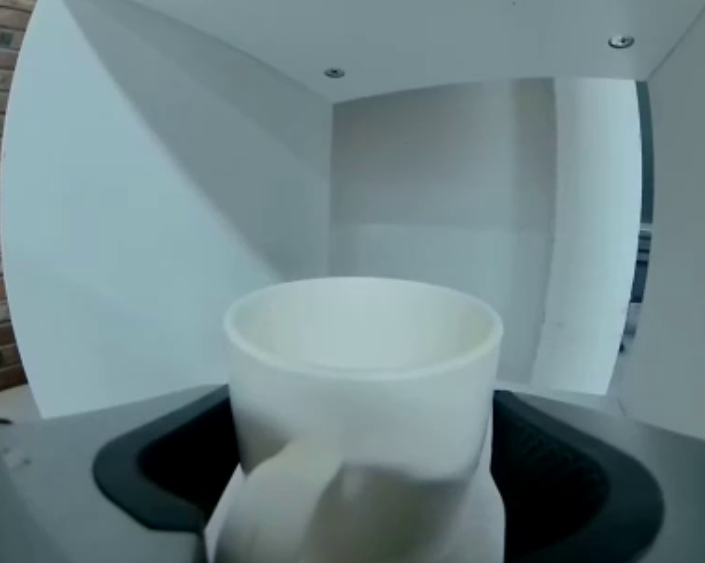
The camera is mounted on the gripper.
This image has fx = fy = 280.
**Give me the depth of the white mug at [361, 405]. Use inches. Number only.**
2.6

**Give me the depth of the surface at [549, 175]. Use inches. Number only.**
9.0

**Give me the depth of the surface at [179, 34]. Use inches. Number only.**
3.9

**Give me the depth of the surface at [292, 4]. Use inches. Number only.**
4.2

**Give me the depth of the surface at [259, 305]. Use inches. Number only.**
4.0

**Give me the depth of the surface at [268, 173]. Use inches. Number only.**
6.8

